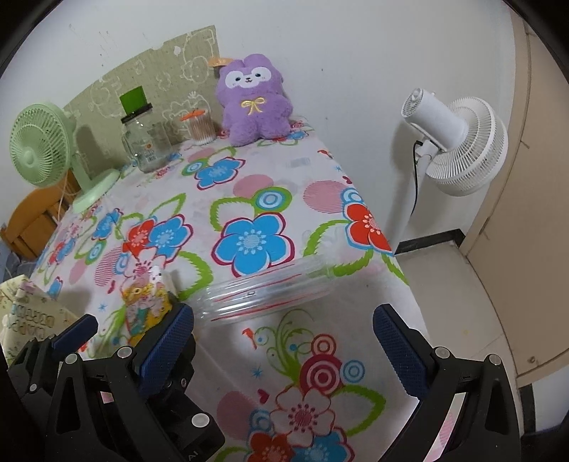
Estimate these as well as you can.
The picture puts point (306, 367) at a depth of 130 mm.
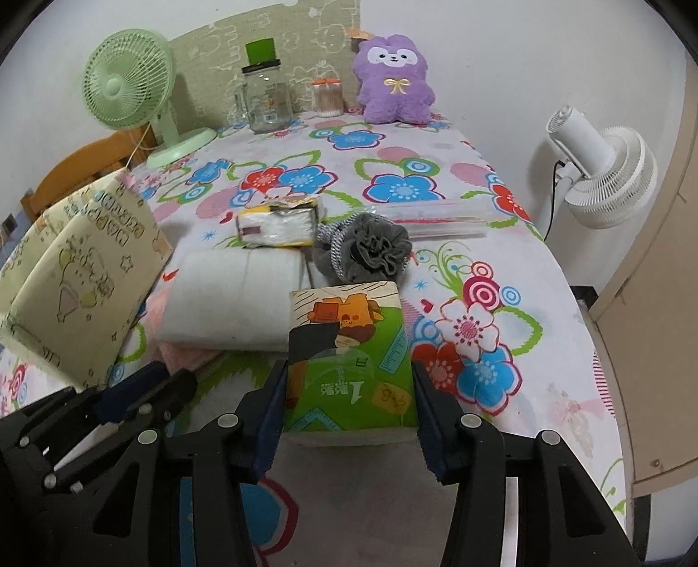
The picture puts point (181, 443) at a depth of 63 mm.
